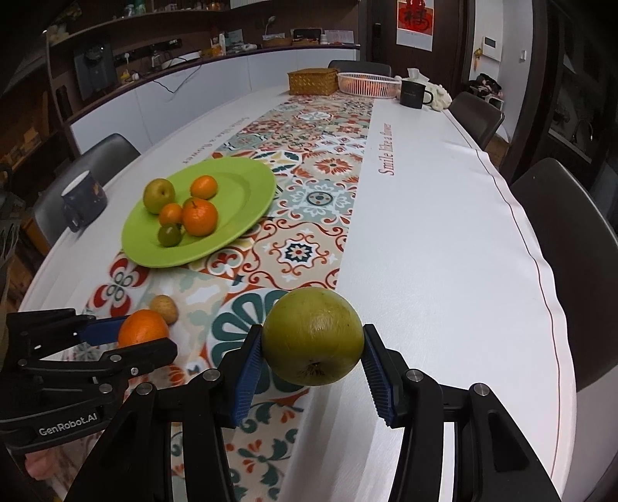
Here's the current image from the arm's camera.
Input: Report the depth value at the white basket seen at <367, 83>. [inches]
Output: roughly 25.4 inches
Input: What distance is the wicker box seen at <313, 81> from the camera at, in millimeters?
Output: roughly 670 millimeters
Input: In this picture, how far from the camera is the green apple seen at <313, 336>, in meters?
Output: roughly 0.096 meters
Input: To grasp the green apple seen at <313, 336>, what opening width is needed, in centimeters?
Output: roughly 4.7 centimeters
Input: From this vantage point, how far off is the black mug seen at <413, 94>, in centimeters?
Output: roughly 59.1 centimeters
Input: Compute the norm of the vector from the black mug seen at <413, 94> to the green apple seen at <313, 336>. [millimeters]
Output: roughly 852 millimeters
